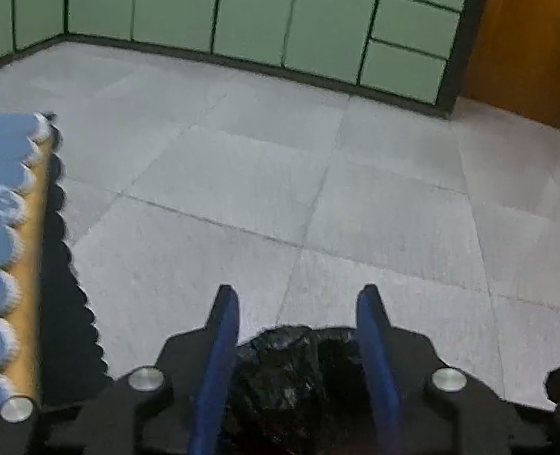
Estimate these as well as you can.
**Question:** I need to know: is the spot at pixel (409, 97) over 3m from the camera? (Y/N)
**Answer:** N

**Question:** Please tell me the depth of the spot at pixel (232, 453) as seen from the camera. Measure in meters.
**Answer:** 0.409

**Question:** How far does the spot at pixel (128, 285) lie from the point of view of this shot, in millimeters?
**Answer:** 879

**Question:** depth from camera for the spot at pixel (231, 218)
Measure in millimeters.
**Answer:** 1119

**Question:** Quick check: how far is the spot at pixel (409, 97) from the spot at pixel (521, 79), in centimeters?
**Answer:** 92.2

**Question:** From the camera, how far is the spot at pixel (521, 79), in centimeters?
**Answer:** 222.2

